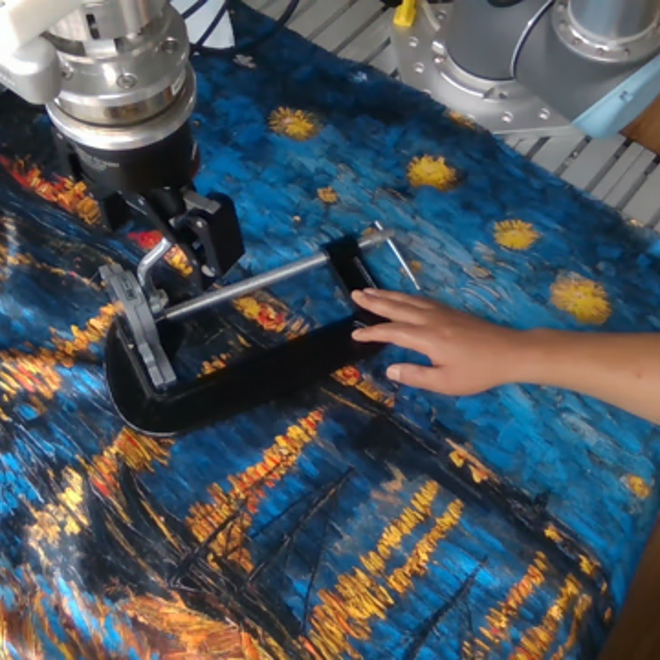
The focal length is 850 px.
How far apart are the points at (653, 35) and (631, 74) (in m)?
0.040
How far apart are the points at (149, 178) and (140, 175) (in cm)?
0.7
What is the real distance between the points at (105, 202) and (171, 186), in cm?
11.0
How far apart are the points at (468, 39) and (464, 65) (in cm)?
3.6
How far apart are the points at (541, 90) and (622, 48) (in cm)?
11.1
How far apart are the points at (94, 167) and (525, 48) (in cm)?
56.2
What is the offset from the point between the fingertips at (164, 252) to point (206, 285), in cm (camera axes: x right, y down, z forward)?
3.5, 2.6, -2.4
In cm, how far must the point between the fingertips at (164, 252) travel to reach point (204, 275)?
5.4
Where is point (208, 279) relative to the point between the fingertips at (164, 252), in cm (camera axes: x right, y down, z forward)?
3.8, 2.3, -3.2
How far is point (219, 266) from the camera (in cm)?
57.0
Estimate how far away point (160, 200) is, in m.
0.556
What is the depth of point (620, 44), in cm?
81.6
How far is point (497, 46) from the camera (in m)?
0.930
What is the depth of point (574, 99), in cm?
88.4
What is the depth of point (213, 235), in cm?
54.6
